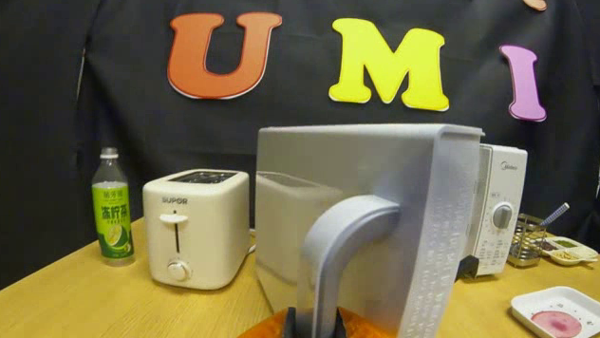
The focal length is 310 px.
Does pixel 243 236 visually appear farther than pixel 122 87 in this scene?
No

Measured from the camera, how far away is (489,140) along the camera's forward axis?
0.730 meters

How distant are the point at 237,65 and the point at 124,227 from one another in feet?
1.681

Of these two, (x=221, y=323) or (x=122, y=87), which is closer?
(x=221, y=323)

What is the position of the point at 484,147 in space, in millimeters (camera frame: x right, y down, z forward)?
(261, -38, 373)

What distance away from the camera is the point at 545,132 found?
73.1cm

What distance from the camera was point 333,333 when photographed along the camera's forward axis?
0.369 feet

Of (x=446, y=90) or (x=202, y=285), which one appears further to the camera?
(x=446, y=90)

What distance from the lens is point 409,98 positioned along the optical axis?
732mm

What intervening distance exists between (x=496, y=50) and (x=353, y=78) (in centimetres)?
48.3

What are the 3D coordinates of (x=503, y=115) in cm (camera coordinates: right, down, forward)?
(58.6, -18.6, 72.6)

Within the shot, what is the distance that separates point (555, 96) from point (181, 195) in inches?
43.93

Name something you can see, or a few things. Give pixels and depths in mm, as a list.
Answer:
- wooden tabletop (100,330): 231 mm
- bottle (111,209): 379 mm
- microwave (384,216): 118 mm
- toaster (195,226): 347 mm
- plate (563,316): 244 mm

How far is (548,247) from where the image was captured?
0.478 m

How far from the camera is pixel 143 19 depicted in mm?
676

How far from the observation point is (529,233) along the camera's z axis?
1.549ft

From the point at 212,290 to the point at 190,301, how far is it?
41mm

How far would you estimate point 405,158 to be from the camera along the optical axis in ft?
0.393
